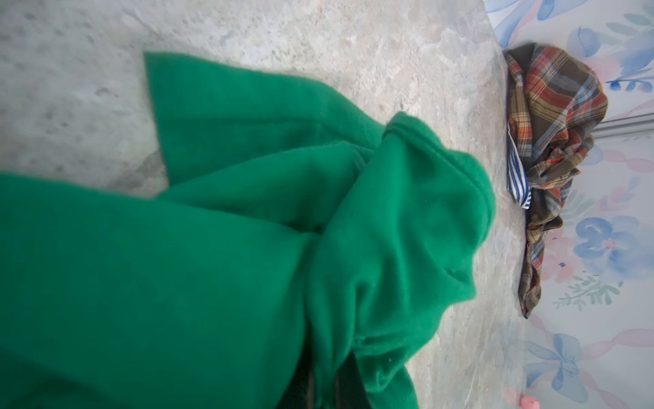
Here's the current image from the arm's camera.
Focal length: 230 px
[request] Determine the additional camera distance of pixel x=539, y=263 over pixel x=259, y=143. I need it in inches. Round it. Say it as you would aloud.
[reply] Nineteen inches
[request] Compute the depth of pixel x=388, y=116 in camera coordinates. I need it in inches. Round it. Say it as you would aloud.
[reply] Seven inches
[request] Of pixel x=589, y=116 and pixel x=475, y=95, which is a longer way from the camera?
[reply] Pixel x=589, y=116
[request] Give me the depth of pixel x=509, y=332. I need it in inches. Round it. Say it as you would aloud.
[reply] Eighteen inches
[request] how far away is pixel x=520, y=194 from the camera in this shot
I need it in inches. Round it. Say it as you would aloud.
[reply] Seventeen inches
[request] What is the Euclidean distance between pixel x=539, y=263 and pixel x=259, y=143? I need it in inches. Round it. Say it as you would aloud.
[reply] Thirty inches
